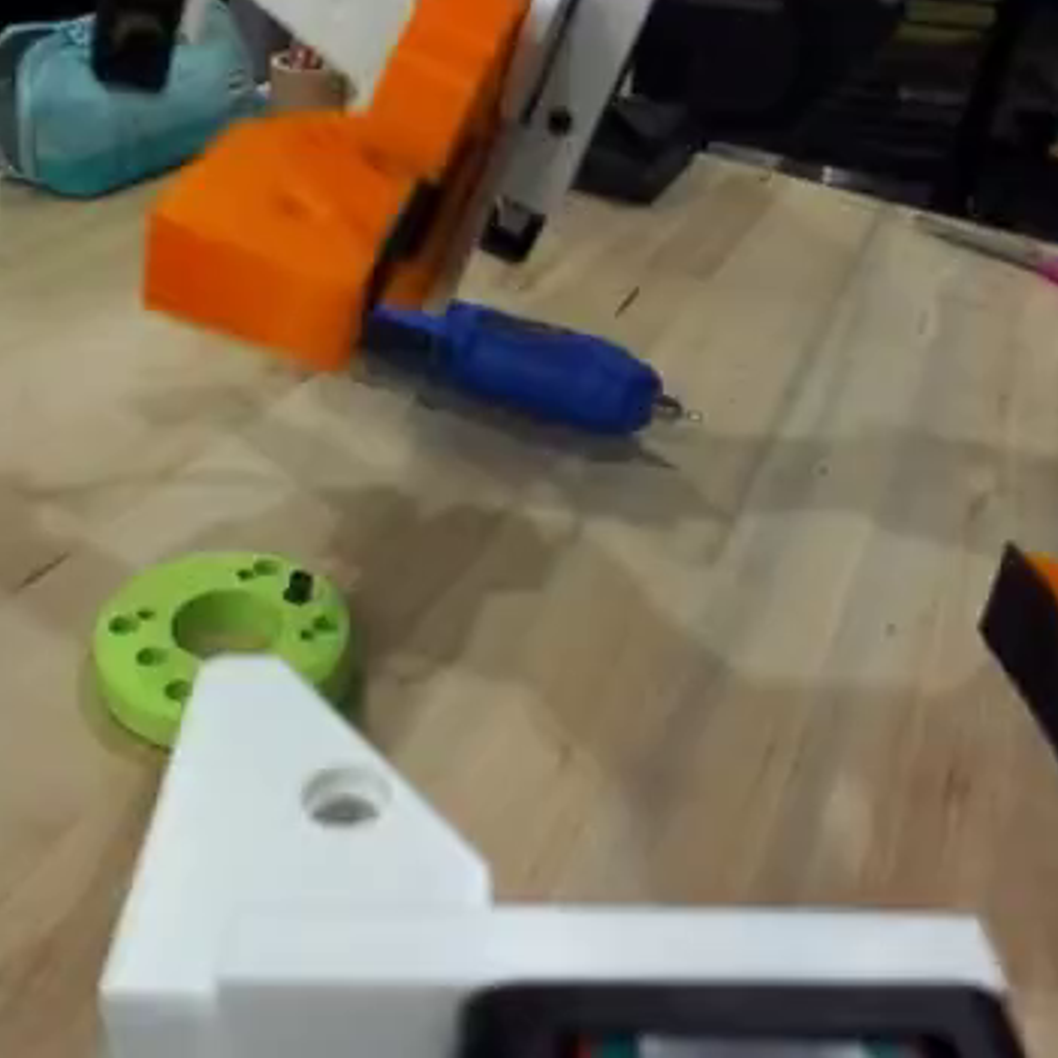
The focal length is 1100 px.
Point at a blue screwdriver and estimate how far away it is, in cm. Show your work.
Pixel: (559, 375)
Opposite edges: (520, 410), (543, 326)
Size in pixels = sqrt((543 - 520)**2 + (410 - 326)**2) = 87 px
Physical size ~ 4.3 cm
Depth = focal length * physical size / size in pixels = 1100 * 4.3 / 87 = 54.4 cm
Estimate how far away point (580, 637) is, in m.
0.430
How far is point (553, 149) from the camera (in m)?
0.312
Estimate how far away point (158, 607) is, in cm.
38.4
